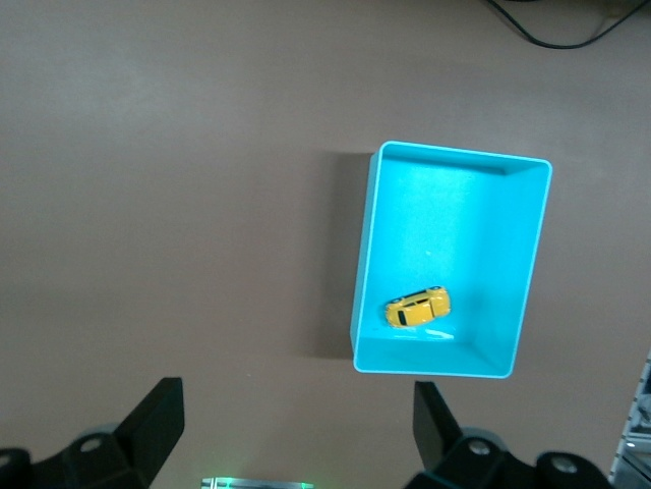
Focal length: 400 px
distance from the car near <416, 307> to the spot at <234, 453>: 40.4 centimetres
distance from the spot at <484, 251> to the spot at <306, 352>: 34.0 centimetres
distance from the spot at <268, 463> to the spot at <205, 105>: 60.0 centimetres
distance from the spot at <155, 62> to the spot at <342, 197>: 32.9 centimetres
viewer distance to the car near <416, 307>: 62.3 centimetres
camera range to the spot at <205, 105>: 56.9 centimetres
